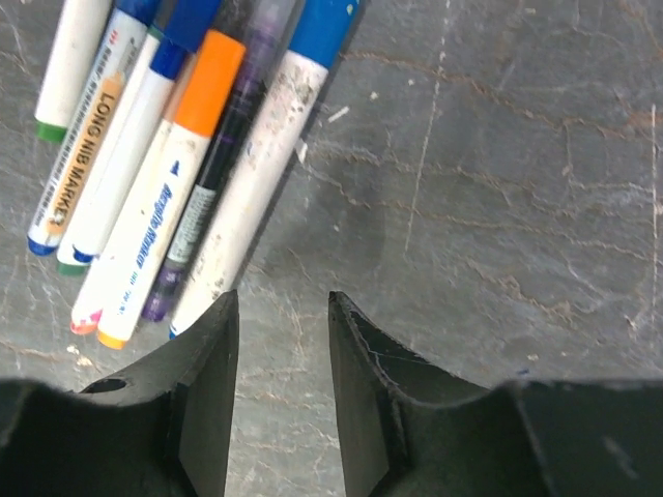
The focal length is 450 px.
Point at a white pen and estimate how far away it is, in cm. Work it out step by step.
Location: (60, 114)
Edges: (48, 61), (88, 73)
Span in the image = √((88 - 48)² + (73 - 61)²) = 42 px
True span ≈ 1.3 cm
Depth = focal length · true span / span in the image = 450 · 1.3 / 42 = 13.9 cm
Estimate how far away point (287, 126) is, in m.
0.142
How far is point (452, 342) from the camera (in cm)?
17.7
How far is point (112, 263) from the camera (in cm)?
16.2
